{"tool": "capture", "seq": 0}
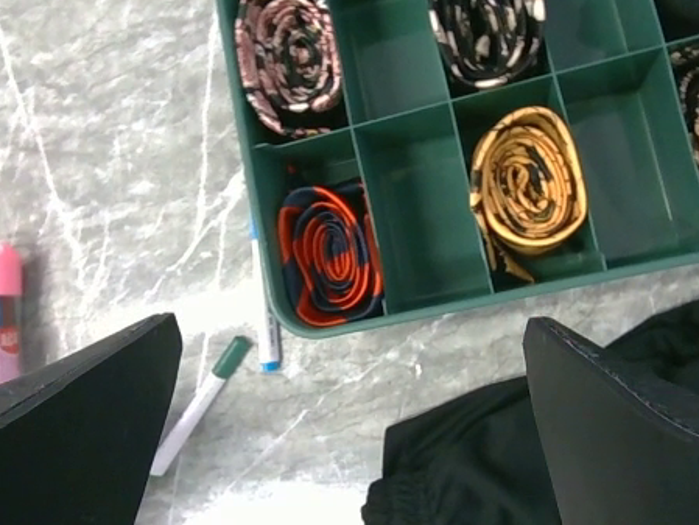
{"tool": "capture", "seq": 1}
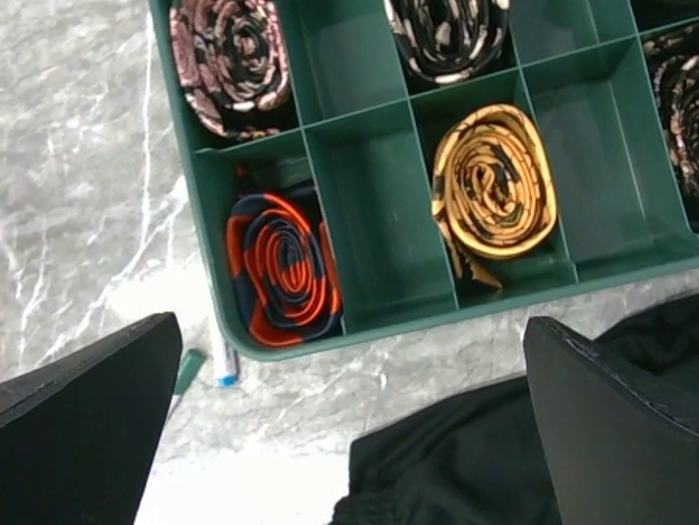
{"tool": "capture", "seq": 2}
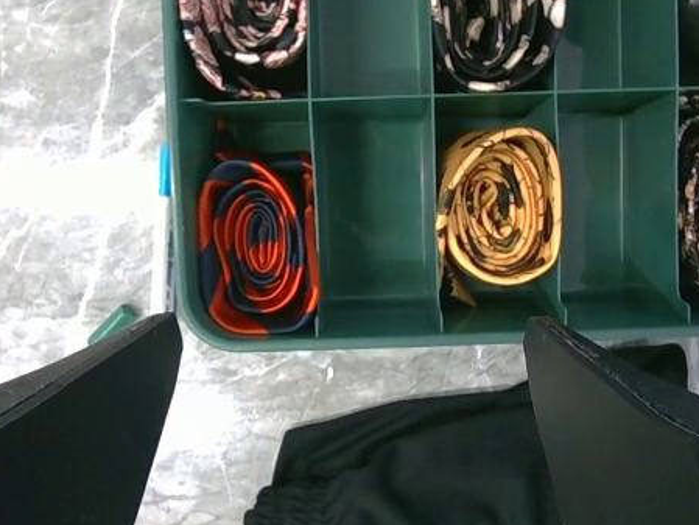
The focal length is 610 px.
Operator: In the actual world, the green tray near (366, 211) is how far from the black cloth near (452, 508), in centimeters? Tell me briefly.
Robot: Best guess: 17.8 cm.
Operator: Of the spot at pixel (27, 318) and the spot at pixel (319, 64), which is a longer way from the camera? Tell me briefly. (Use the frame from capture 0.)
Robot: The farther one is the spot at pixel (27, 318).
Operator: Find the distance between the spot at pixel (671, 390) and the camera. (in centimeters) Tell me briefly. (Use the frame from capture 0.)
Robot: It's 9.6 cm away.
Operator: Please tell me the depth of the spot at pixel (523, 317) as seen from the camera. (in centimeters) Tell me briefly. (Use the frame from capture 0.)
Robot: 39.7 cm from the camera.
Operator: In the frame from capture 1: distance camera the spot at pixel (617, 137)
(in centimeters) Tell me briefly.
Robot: The camera is 36.2 cm from the spot at pixel (617, 137).
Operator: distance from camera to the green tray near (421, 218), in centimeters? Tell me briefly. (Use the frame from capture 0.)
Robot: 41.2 cm.
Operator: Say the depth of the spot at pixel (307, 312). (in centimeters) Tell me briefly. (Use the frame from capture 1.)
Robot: It's about 34.7 cm away.
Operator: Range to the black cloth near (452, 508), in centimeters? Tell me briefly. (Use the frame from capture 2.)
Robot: Maybe 34.8 cm.
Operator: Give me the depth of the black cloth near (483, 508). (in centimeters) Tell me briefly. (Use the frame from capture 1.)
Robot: About 34.4 cm.
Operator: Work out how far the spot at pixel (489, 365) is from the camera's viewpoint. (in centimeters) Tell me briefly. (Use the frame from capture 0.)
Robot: Roughly 40.0 cm.
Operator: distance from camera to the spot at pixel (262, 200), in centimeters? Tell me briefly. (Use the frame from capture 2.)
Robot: 32.7 cm from the camera.
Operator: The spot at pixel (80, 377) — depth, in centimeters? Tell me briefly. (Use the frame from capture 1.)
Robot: Close to 10.5 cm.
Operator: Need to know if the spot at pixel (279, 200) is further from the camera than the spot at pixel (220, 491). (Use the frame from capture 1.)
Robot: No
